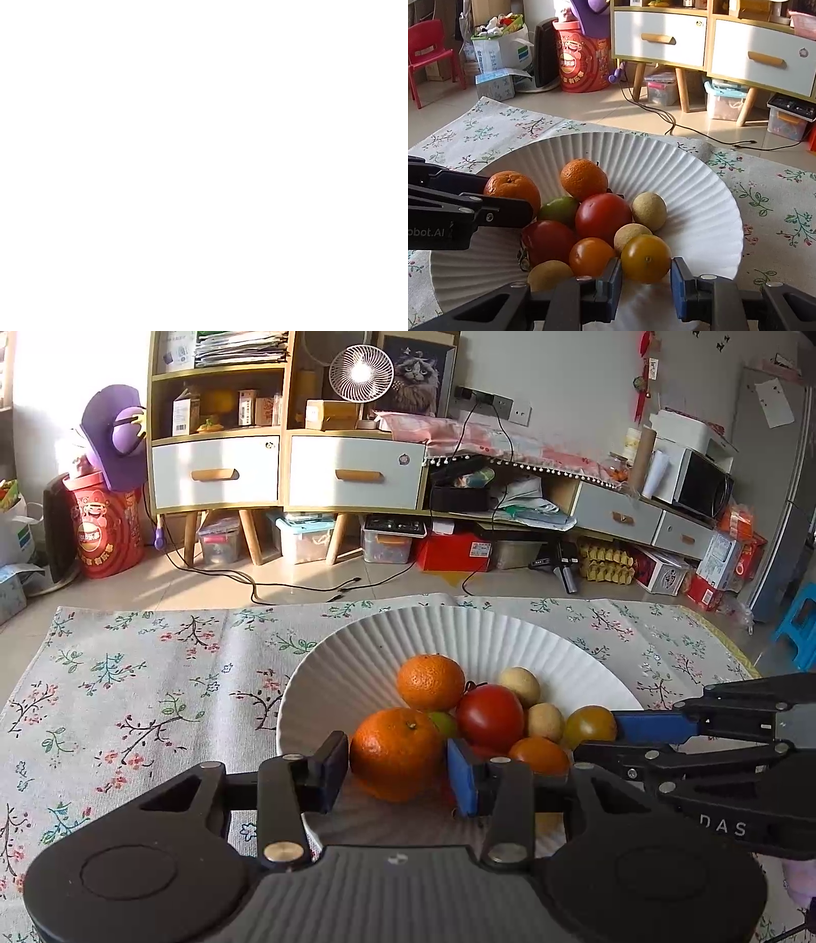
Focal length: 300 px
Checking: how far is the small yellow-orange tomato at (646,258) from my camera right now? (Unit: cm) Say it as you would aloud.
Fourteen centimetres.
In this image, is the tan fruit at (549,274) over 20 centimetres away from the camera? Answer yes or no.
No.
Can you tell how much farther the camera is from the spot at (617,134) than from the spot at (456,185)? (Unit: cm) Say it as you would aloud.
Eight centimetres.
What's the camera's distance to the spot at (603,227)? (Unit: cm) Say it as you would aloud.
Nineteen centimetres.
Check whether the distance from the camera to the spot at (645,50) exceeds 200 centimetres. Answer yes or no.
No.
